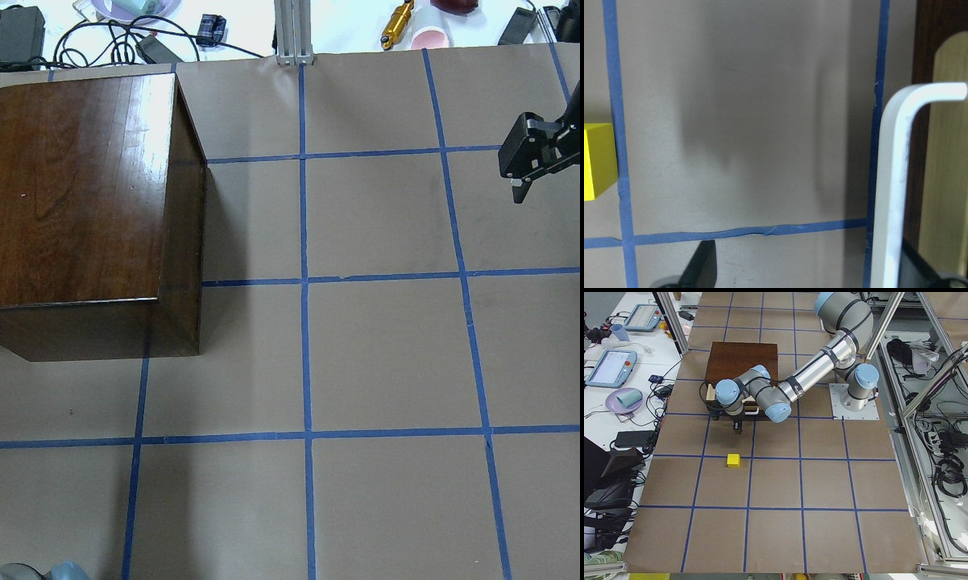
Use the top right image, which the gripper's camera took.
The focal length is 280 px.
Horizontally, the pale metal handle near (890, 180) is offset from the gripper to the right.
